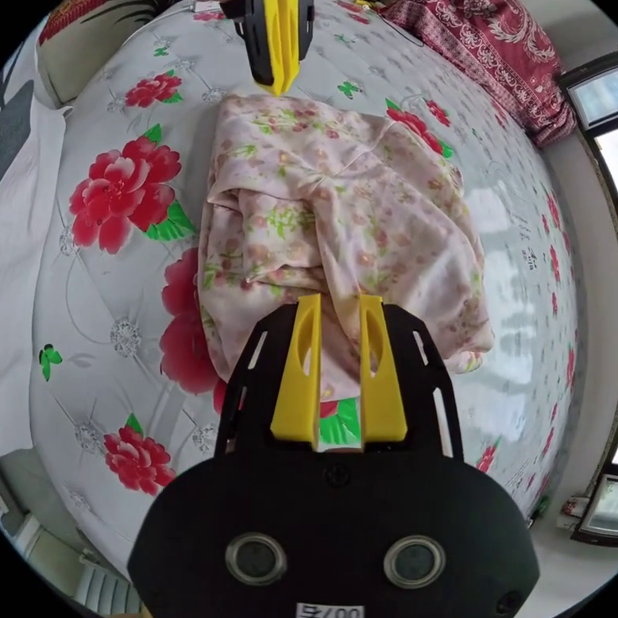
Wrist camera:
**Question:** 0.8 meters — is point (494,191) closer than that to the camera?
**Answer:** yep

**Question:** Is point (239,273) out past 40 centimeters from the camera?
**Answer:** nope

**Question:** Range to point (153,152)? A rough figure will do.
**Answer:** Point (153,152) is at a depth of 16 centimeters.

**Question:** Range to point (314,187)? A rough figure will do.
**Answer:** Measured from the camera, point (314,187) is 15 centimeters away.

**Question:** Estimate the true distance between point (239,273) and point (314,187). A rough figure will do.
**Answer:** The segment joining point (239,273) and point (314,187) has a length of 8 centimeters.

